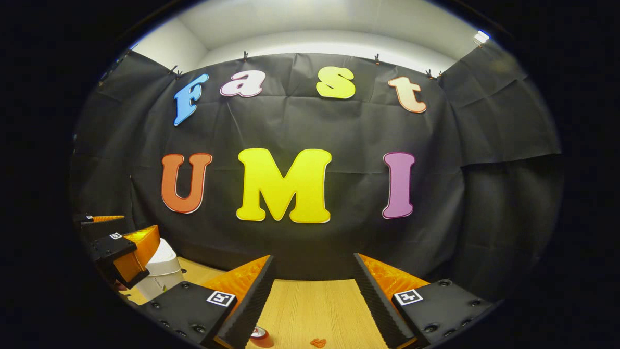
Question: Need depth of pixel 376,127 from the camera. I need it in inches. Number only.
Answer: 26.6

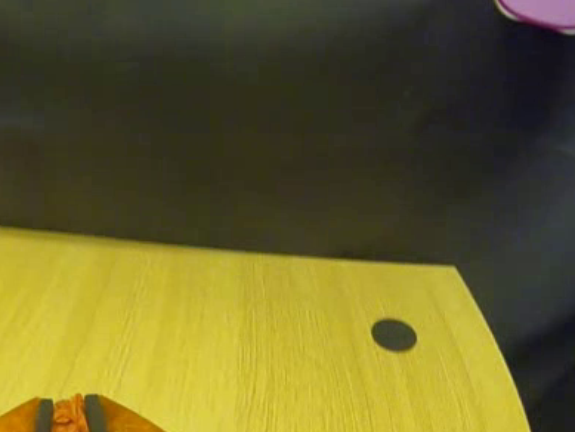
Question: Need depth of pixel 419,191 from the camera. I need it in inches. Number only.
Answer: 23.1

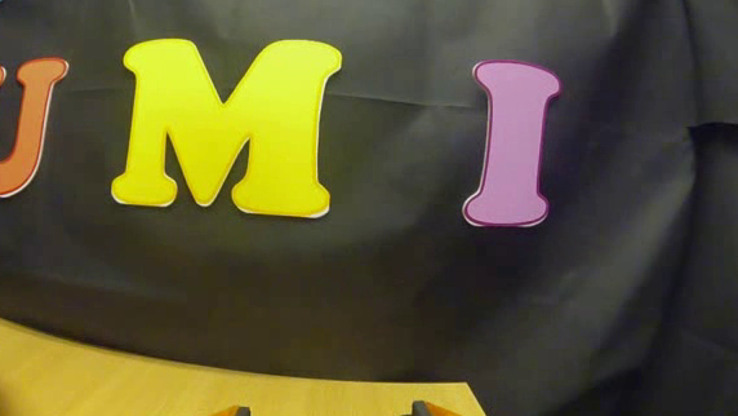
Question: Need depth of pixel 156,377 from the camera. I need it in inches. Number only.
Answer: 25.3

